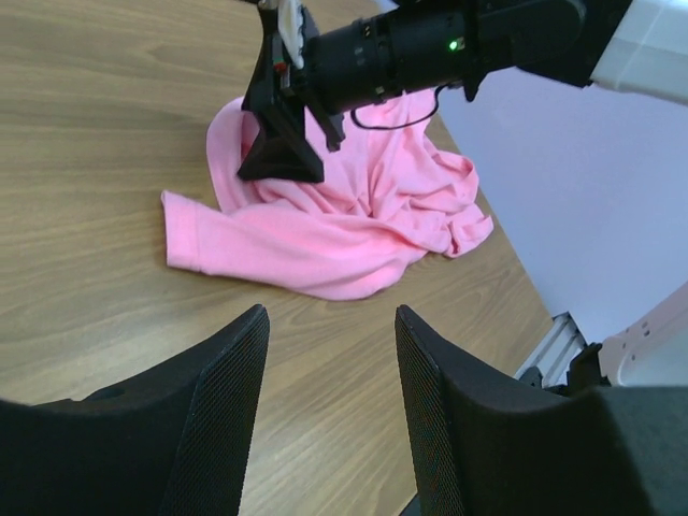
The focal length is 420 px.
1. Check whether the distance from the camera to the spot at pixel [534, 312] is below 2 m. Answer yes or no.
yes
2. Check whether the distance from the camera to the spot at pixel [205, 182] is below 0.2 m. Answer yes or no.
no
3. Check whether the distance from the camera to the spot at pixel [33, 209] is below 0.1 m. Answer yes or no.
no
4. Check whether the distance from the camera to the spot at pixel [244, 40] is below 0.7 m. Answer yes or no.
yes
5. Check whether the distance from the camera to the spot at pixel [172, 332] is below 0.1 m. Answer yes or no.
no
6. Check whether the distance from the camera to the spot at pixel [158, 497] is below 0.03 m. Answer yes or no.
no
